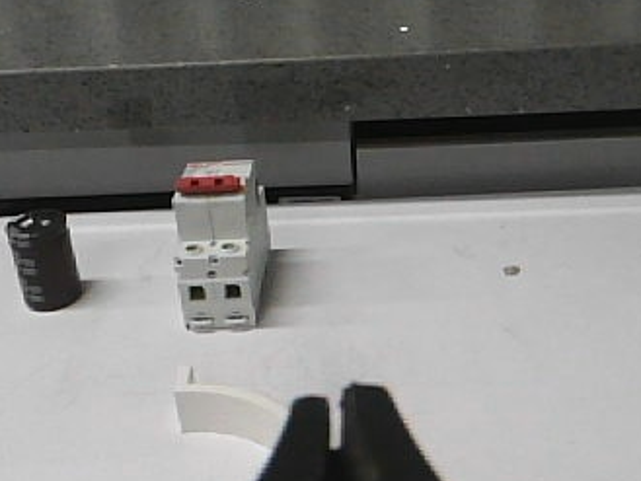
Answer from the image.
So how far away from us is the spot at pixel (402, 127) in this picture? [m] 0.57 m
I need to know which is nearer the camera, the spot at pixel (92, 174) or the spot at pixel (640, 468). The spot at pixel (640, 468)
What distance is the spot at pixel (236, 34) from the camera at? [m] 0.58 m
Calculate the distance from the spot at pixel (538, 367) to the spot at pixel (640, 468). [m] 0.07 m
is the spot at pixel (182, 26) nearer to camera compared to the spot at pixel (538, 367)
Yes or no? No
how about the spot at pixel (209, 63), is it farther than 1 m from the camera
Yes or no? No
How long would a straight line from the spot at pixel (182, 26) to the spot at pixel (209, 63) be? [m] 0.08 m
